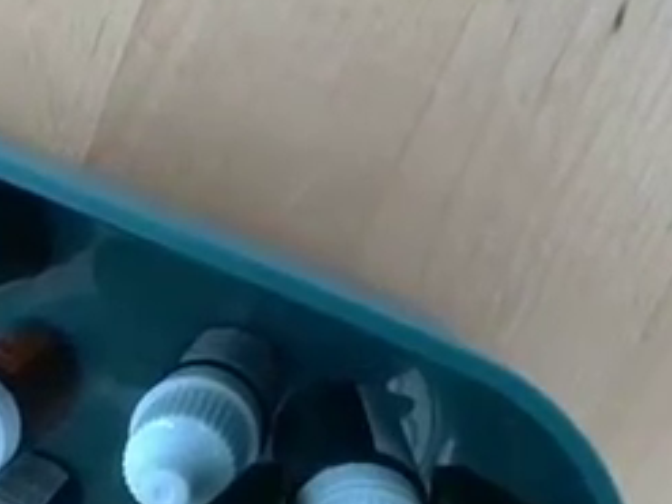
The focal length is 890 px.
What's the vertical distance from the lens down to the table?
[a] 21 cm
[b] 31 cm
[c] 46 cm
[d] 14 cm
d
